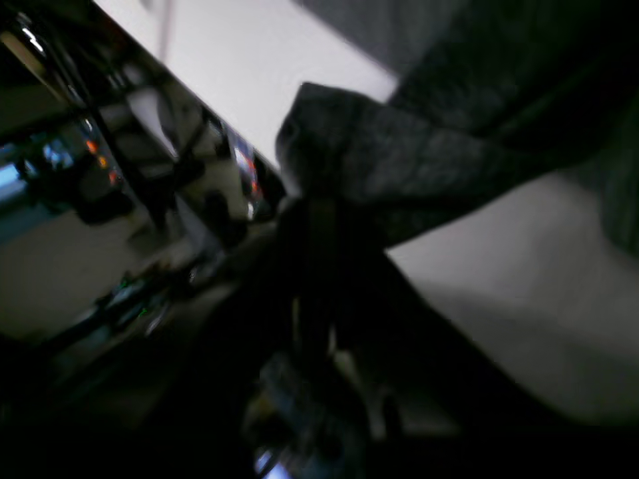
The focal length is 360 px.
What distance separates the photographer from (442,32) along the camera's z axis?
0.21 m

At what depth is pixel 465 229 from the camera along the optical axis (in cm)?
29.7

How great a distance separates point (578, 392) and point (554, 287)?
0.11 metres

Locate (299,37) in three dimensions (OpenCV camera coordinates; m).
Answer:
(-0.018, -0.175, 0.313)

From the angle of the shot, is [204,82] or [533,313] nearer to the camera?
[533,313]

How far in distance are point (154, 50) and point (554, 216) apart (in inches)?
25.19

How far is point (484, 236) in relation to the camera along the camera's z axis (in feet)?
0.94

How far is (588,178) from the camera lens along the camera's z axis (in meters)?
0.20

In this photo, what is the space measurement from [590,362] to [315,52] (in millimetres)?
328

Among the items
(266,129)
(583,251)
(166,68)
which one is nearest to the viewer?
(583,251)

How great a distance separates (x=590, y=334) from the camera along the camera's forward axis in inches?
10.20

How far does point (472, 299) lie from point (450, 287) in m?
0.02

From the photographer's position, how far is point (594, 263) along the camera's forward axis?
0.23 m

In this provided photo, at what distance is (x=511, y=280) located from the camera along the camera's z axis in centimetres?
29.0

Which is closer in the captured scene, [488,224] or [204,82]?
[488,224]

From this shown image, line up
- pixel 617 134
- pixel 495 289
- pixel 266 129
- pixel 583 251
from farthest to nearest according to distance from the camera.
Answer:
pixel 266 129 → pixel 495 289 → pixel 583 251 → pixel 617 134

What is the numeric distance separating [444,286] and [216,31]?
0.38 metres

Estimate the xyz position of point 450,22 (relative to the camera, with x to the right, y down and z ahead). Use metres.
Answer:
(0.074, -0.123, 0.207)

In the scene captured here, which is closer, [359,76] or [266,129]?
[359,76]

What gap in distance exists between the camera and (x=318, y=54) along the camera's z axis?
309 millimetres

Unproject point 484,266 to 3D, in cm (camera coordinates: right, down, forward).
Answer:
(13.7, 2.2, 30.4)

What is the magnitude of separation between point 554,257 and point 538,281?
0.098 feet

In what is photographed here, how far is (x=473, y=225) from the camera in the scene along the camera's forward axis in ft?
0.94
